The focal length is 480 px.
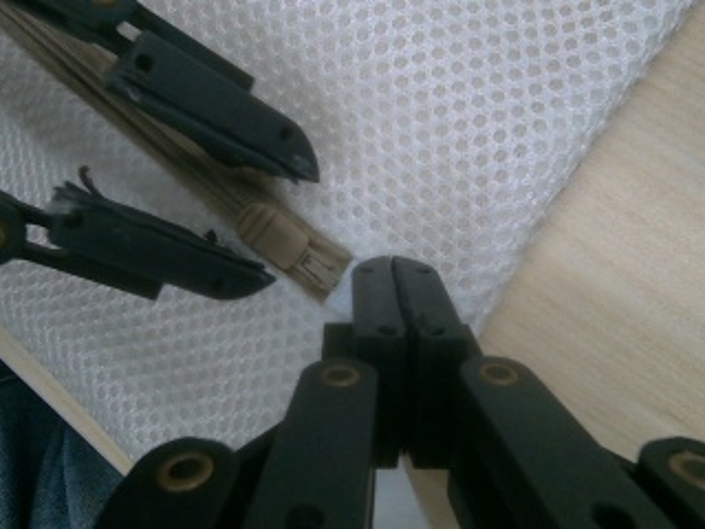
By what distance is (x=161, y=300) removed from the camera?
0.394 ft

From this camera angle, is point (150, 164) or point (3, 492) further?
point (3, 492)

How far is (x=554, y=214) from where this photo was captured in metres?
0.109

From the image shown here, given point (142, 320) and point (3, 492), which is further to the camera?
point (3, 492)

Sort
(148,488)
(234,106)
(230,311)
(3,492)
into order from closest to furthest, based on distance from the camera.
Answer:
1. (148,488)
2. (234,106)
3. (230,311)
4. (3,492)

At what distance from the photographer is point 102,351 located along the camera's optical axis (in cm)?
12.3

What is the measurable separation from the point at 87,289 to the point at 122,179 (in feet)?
0.100

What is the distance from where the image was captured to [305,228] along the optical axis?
114 mm

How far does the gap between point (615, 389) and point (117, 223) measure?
0.356 ft

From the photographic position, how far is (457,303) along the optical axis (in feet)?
0.349

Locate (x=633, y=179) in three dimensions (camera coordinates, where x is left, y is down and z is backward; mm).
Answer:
(-62, -19, -106)

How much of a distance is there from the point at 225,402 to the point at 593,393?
0.084 meters

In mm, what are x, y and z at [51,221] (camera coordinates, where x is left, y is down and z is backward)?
(53, -8, -83)

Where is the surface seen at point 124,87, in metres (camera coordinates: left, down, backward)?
(0.042, -0.033, -0.087)

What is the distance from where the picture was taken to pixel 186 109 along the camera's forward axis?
0.091m

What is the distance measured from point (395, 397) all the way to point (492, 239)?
52 millimetres

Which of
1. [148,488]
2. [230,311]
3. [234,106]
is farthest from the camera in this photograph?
[230,311]

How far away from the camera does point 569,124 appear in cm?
10.4

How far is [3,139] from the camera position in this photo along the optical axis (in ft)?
0.436

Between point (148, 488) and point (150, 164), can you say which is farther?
point (150, 164)

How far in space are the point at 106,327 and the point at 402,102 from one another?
94mm

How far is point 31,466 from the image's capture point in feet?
0.669

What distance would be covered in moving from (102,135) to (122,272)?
52mm
